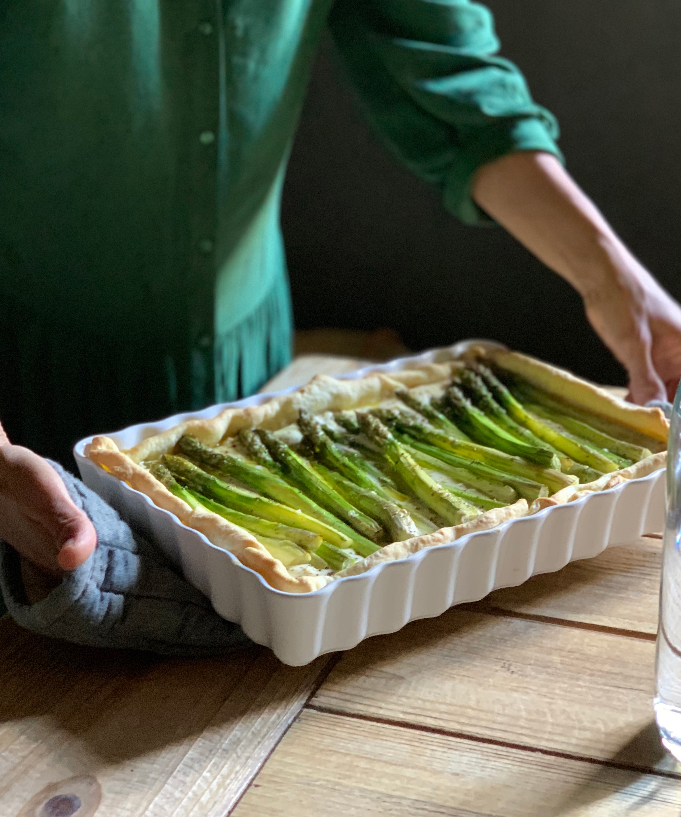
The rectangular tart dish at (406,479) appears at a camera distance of 0.74 m.
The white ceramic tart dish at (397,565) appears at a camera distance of 0.64 m.
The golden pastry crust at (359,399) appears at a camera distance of 0.86 m.
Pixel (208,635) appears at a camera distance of 0.65 m.
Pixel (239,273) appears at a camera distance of 1.03 m.
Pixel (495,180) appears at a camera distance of 0.97 m.
